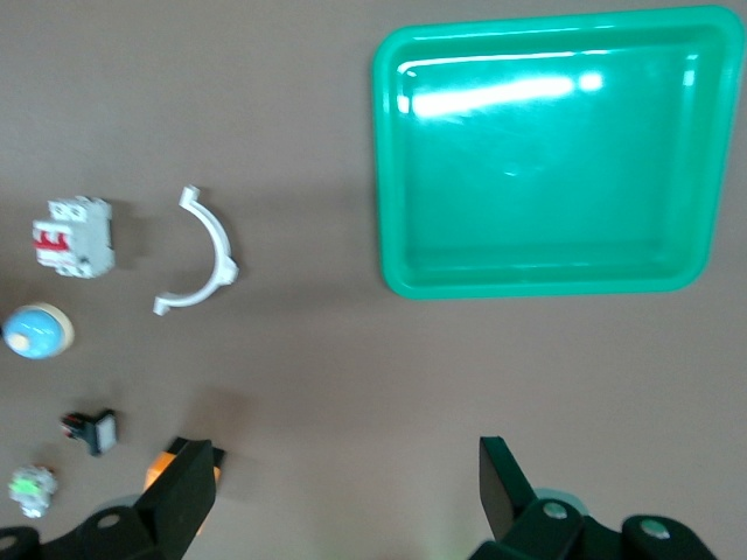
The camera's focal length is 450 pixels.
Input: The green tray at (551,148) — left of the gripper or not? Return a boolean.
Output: false
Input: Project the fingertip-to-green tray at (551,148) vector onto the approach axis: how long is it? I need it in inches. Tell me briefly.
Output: About 12.3 in, forward only.
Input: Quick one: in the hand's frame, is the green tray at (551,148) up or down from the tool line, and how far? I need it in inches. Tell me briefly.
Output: Should be 6.3 in up.
